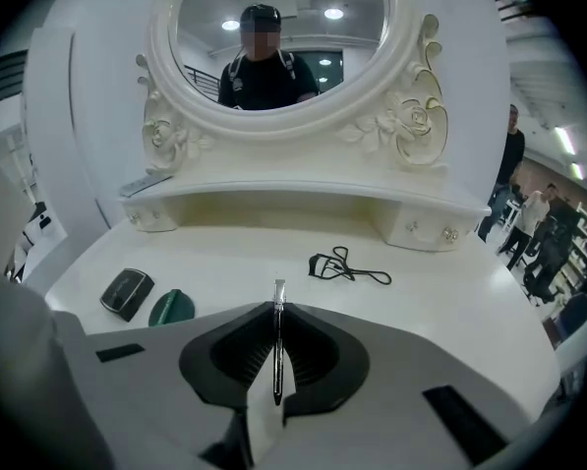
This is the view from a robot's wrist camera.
The camera's distance to the spot at pixel (157, 149) is greater than its distance to the lid at (172, 309) by 0.12m.
Of the two, the spot at pixel (171, 158) and the spot at pixel (255, 188), the one nearest the camera is the spot at pixel (255, 188).
By my estimate, the eyelash curler at (342, 266) is 0.18m from the camera.
